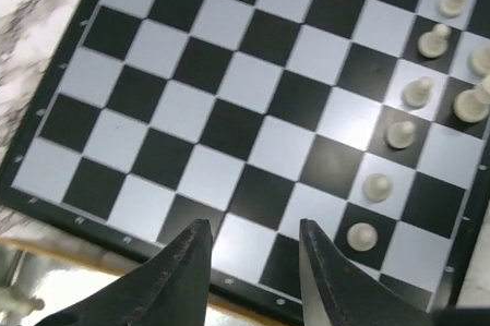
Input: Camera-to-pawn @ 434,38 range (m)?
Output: 0.282 metres.
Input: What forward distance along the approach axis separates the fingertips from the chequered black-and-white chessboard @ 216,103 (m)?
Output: 0.135 metres.
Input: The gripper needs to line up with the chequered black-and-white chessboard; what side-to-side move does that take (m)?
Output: Left: 0.029 metres.
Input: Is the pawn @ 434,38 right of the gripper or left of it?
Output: Right.
